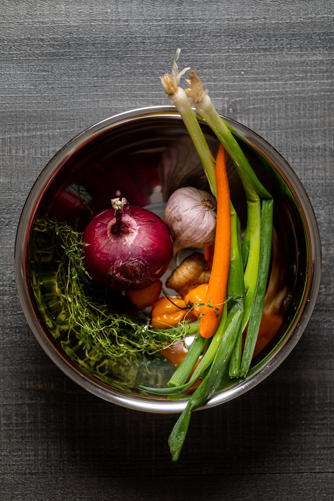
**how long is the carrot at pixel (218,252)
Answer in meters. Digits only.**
0.171

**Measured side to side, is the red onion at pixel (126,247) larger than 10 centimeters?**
no

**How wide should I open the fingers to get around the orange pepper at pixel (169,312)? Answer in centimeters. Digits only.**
3.8

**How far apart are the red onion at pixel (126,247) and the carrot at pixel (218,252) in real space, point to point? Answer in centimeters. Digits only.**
8.1

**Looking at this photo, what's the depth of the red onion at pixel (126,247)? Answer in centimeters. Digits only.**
49.3

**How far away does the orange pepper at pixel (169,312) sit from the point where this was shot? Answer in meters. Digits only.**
0.544

